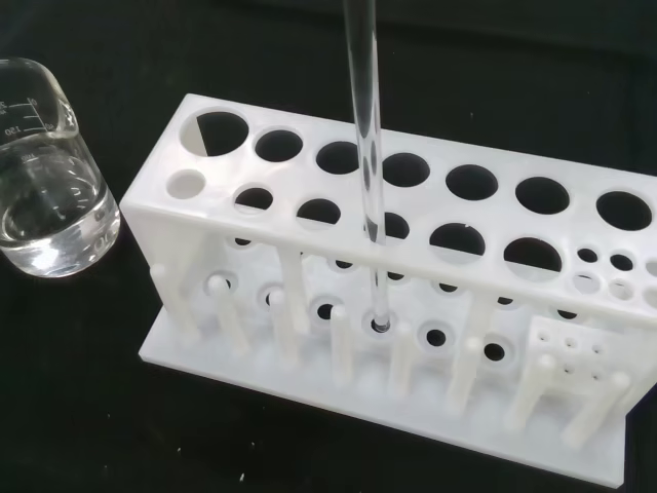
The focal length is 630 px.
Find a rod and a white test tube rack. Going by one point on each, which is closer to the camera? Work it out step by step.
Rod: pixel (363, 108), depth ≈ 18.4 cm
White test tube rack: pixel (532, 379), depth ≈ 24.9 cm
Depths: 18.4 < 24.9
Closer: rod
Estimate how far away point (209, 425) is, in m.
0.297
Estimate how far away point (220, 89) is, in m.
0.431
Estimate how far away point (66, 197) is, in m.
0.319
